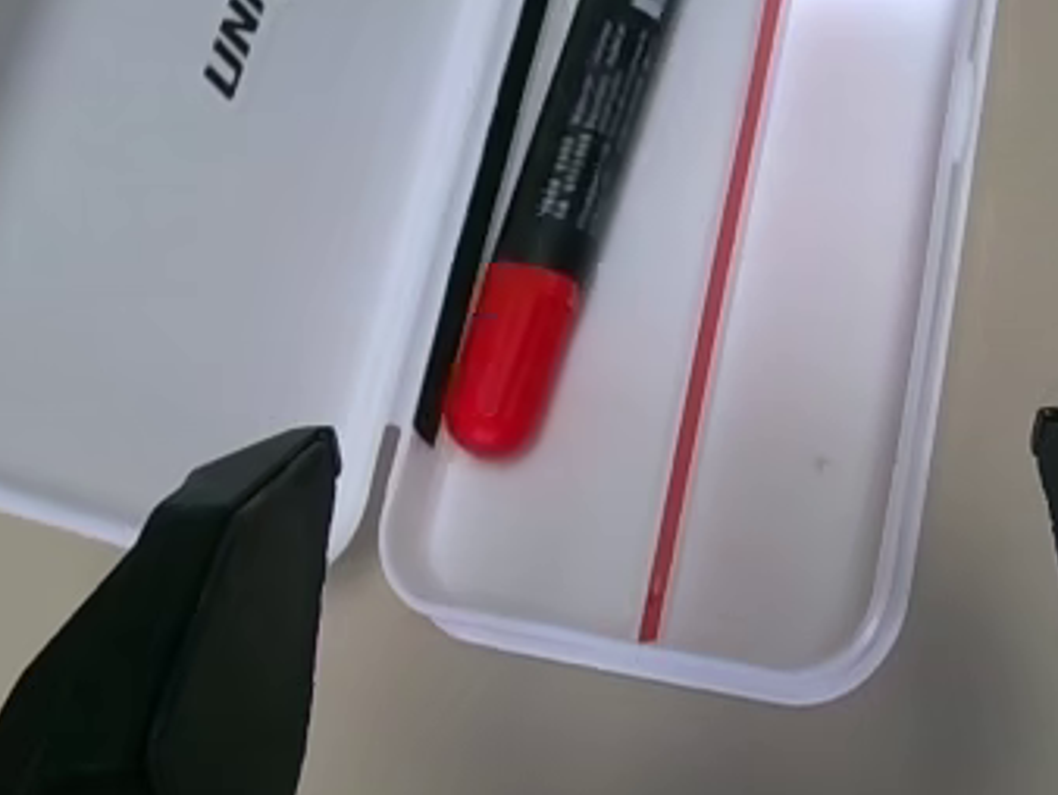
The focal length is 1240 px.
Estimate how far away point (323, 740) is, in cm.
22.2
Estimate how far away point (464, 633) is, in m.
0.22
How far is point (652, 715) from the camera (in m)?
0.21
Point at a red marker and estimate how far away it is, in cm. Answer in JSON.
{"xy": [524, 311], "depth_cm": 22.6}
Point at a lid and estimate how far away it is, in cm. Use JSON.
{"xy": [154, 223], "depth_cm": 18.6}
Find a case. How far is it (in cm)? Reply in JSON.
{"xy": [198, 161], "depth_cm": 19.1}
